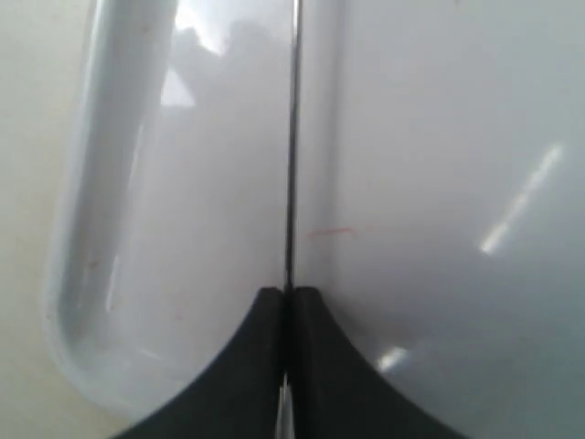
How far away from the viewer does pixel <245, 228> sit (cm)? around 12.5 centimeters
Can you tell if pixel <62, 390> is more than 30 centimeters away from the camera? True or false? false
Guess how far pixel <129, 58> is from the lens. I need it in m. around 0.123 meters
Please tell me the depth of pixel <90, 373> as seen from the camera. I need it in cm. around 13.7 centimeters
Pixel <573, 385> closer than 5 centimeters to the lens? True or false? false
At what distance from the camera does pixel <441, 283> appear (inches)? around 4.5 inches
